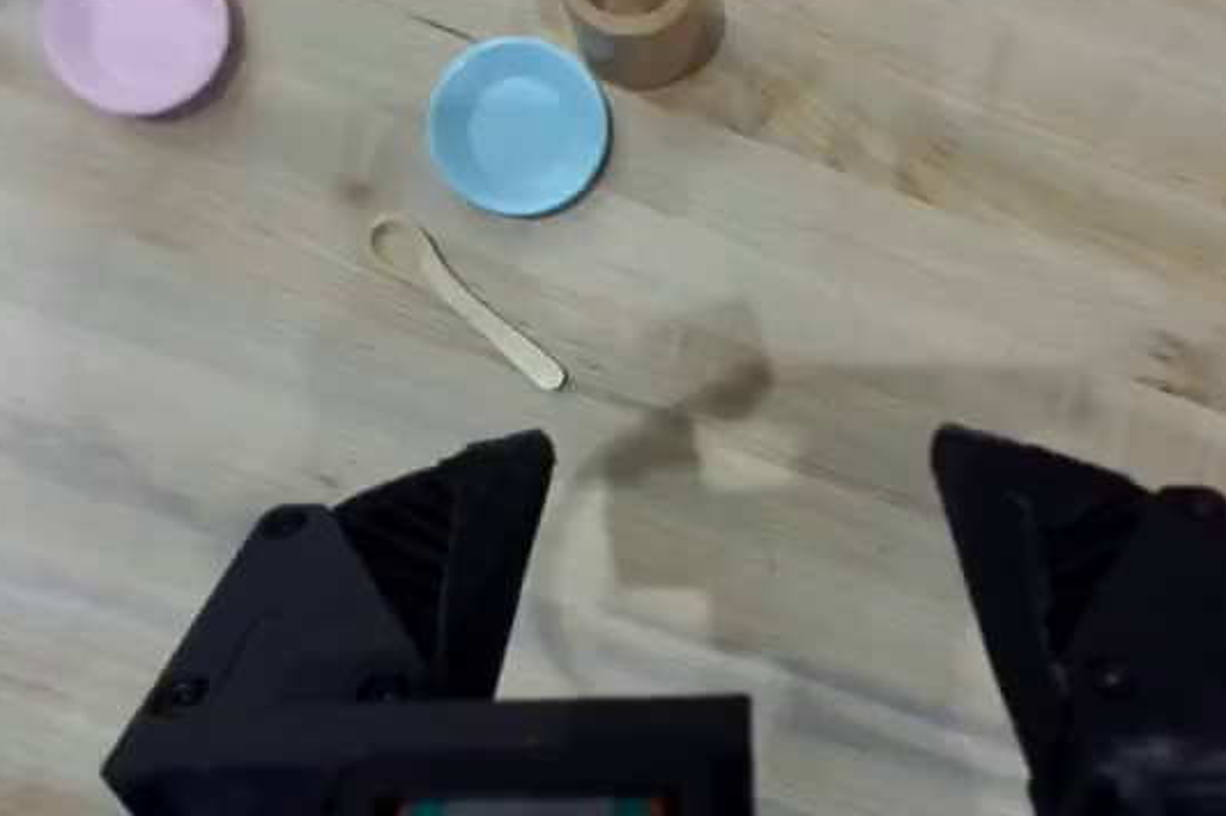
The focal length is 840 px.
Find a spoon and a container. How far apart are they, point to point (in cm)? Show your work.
Spoon: at (465, 299), depth ≈ 38.1 cm
Container: at (645, 24), depth ≈ 32.8 cm
Gap across the image ≈ 13.4 cm
Depth gap = 38.1 - 32.8 = 5.3 cm
Total distance = √(gap across the image² + depth gap²) = √(13.4² + 5.3²) = 14.4 cm
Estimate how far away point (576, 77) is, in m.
0.376
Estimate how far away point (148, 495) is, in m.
0.377
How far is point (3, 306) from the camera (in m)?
0.376
